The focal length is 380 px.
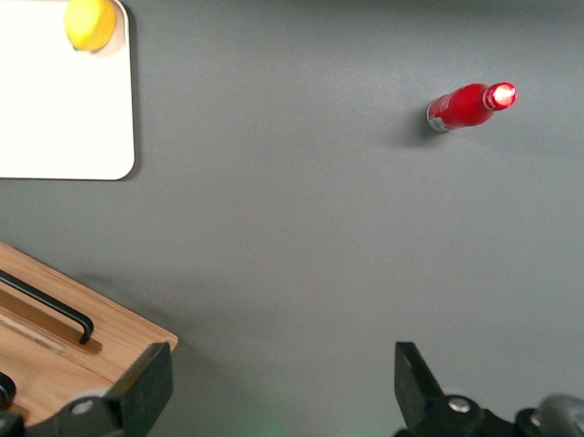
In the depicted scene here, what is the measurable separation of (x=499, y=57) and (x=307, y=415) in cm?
62.3

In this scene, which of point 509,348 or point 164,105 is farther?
point 509,348

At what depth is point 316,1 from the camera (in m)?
0.522

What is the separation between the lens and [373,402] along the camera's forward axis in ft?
2.011

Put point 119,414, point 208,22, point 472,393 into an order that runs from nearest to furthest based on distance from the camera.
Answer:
point 119,414 → point 208,22 → point 472,393

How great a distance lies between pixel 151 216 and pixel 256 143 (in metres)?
0.190

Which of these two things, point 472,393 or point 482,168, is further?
point 472,393

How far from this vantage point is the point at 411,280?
0.581 metres

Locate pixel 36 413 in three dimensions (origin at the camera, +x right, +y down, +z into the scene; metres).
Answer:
(-0.246, 0.189, 0.369)

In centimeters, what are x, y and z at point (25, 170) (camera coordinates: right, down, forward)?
(-38.7, -6.9, 55.7)

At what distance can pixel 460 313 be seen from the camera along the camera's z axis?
23.16 inches

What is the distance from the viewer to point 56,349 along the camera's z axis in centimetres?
43.1

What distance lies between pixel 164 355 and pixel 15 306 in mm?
429

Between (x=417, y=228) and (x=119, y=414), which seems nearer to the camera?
(x=119, y=414)

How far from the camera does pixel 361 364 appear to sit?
0.603 m

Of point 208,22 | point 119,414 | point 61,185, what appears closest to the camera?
point 119,414

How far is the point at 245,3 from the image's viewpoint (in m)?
0.523

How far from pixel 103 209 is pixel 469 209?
0.546 m

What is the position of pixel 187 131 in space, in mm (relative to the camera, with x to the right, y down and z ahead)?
(-149, -125, 547)

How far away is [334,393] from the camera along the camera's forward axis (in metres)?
0.611

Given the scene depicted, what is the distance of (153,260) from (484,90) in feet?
1.634

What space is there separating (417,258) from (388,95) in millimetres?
246

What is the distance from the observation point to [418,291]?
1.916 ft
